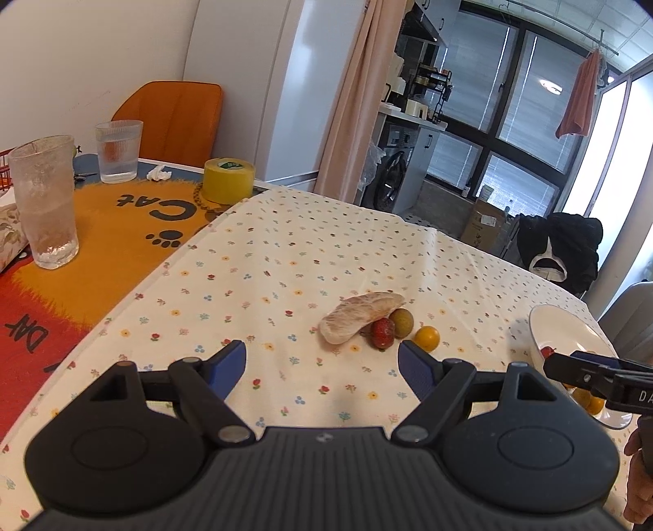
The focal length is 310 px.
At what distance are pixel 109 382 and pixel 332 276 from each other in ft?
0.888

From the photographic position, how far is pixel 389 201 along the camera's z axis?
202.0 cm

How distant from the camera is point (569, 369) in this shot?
0.145m

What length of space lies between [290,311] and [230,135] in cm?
85.8

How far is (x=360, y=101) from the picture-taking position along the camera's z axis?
41.66 inches

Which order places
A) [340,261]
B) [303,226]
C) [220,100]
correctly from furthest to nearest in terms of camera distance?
[220,100], [303,226], [340,261]

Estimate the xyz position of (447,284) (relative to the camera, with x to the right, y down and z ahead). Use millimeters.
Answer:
(163, 15, 381)

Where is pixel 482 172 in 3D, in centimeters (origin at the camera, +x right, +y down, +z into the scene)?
(145.3, -92.1, 241.0)

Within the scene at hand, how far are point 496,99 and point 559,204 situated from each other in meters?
1.084

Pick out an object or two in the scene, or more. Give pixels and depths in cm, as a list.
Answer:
- floral tablecloth (285, 262): 33.2 cm

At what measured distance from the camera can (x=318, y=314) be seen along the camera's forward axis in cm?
27.2

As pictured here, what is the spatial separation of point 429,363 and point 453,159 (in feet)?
9.564

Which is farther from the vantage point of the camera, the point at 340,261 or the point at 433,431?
the point at 340,261

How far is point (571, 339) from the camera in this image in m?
0.314

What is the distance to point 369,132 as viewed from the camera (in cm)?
119.7

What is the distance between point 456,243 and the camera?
511mm

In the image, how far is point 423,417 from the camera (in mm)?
65

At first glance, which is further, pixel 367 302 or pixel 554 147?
pixel 554 147
